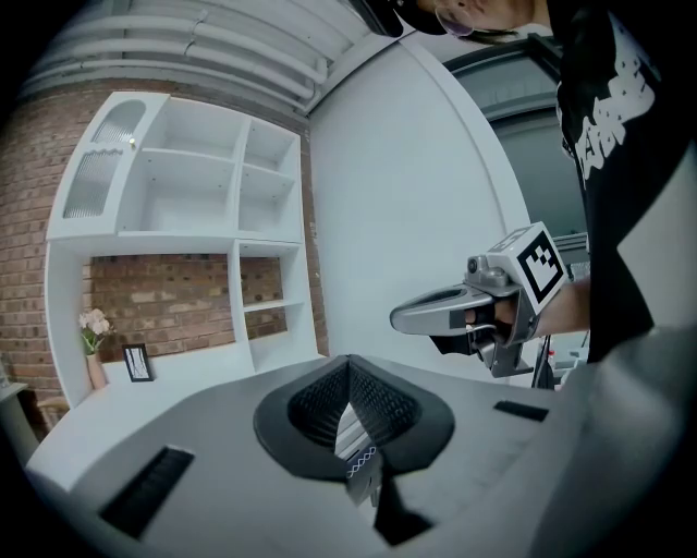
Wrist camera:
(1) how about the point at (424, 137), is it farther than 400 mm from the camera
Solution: yes
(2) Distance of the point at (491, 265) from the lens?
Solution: The depth is 136 mm.
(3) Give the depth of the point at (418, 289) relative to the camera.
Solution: About 682 mm.
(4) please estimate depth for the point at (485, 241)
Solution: The camera is 485 mm from the point at (485, 241).
